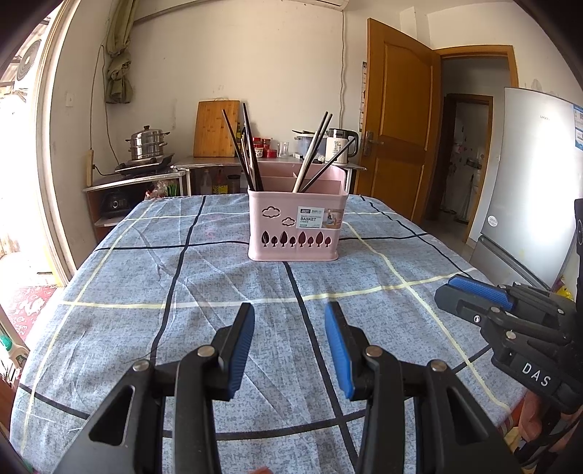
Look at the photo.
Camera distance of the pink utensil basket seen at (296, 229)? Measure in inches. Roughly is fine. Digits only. 13
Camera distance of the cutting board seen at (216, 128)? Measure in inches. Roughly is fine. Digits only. 54
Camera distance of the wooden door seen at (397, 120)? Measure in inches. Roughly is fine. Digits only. 52
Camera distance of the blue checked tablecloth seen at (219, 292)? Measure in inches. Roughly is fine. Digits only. 11
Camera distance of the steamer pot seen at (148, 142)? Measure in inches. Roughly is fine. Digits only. 42
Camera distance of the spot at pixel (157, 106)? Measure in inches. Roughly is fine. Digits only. 48
